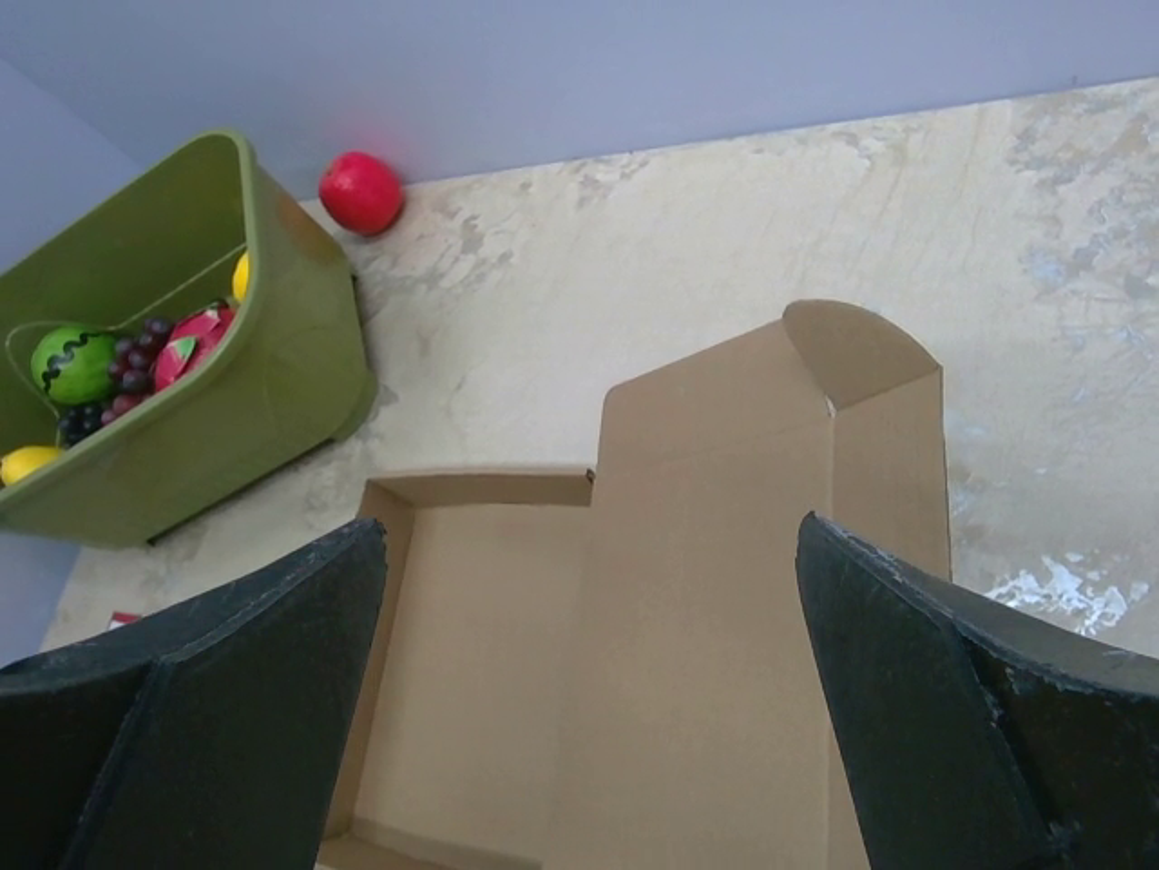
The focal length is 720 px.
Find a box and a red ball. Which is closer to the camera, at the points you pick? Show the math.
Box: pixel (649, 675), depth ≈ 36.9 cm
Red ball: pixel (359, 189), depth ≈ 68.6 cm
Comparison: 36.9 < 68.6
Closer: box
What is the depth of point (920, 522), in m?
0.278
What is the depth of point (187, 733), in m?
0.077
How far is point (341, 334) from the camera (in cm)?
60.9
